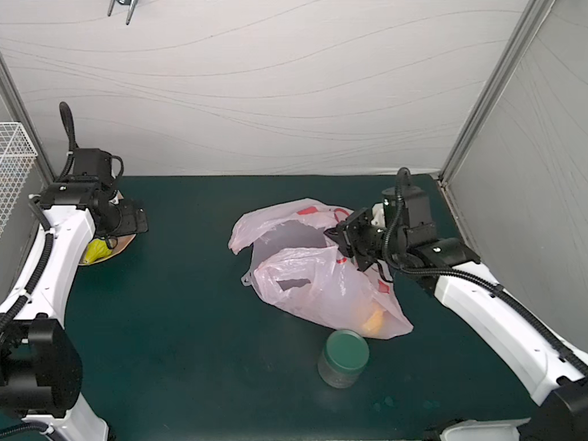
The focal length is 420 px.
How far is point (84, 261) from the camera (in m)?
0.971
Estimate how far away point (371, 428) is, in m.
0.806
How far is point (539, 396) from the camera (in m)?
0.452
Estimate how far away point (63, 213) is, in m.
0.570
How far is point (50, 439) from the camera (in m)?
0.549
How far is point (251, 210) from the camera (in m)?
0.997
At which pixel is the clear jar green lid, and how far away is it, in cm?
(340, 367), 77.7 cm
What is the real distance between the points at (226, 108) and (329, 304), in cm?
59.2
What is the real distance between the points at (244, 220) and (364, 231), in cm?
30.9
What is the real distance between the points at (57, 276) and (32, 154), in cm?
41.7
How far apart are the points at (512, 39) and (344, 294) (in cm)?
72.0
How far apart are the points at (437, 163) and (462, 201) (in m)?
0.135
